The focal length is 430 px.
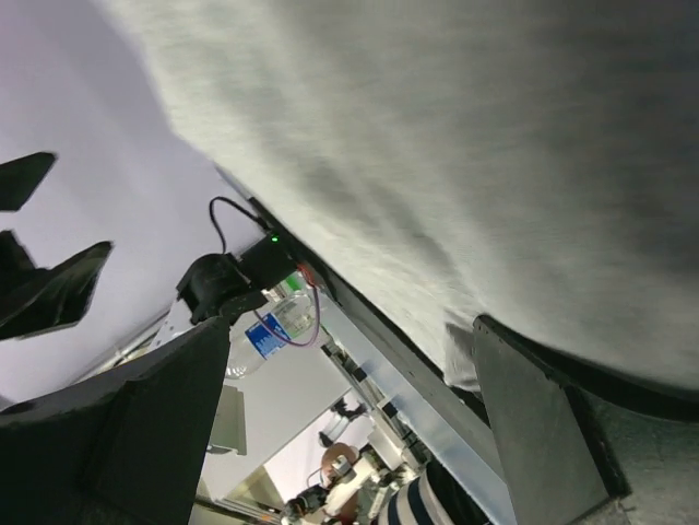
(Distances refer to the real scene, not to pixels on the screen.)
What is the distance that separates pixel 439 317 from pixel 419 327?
33mm

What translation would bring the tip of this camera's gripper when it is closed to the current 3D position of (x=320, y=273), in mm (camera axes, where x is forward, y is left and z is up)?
(388, 40, 11)

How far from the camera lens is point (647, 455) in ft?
0.200

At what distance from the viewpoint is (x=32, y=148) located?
60.5cm

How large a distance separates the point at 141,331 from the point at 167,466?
909 mm

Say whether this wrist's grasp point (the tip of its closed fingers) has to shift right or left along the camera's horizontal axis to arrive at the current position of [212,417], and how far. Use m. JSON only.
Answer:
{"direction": "left", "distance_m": 0.041}

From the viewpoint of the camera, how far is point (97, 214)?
71.6 centimetres

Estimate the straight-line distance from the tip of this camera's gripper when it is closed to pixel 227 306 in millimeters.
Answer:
409

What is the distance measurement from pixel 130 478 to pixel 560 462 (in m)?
0.086

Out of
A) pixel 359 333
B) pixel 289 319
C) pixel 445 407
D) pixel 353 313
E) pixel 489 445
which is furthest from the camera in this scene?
pixel 289 319

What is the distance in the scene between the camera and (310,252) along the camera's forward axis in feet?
1.665

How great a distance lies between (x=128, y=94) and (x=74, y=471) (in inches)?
27.63

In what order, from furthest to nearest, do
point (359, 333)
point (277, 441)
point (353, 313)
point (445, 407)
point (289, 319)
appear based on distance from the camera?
point (277, 441)
point (289, 319)
point (359, 333)
point (353, 313)
point (445, 407)

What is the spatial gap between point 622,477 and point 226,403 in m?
1.078

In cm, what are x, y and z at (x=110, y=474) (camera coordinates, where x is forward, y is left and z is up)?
(7.7, 4.4, -3.7)

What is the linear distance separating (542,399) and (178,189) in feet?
2.600

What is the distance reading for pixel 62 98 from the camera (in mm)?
593

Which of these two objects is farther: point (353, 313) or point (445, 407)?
point (353, 313)

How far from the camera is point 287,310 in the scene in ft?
2.644

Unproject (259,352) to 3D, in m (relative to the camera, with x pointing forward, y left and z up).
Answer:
(0.819, 0.181, -0.164)

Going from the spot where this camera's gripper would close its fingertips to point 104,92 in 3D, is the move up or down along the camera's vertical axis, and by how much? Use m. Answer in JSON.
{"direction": "up", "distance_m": 0.273}

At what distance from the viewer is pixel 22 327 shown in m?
0.322

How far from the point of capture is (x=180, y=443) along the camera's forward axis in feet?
0.351

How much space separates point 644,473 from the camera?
6.2 cm

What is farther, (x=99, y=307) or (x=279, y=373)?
(x=279, y=373)

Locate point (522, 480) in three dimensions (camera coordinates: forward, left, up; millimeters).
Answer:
(106, -42, -53)

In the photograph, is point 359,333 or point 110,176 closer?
point 359,333
